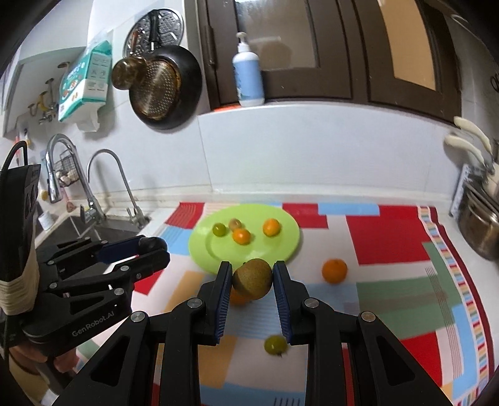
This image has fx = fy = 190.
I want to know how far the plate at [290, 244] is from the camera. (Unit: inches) Estimated at 13.3 inches.
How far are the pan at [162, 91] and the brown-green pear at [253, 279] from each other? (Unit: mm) roughly 438 millimeters
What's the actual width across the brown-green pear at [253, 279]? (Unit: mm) My estimate is 25 millimeters.
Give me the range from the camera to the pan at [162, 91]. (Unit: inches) It's 13.1 inches away.
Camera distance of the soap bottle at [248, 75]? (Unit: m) 0.332 meters or so.
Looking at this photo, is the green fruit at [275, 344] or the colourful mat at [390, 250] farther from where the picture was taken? The more distant is the colourful mat.
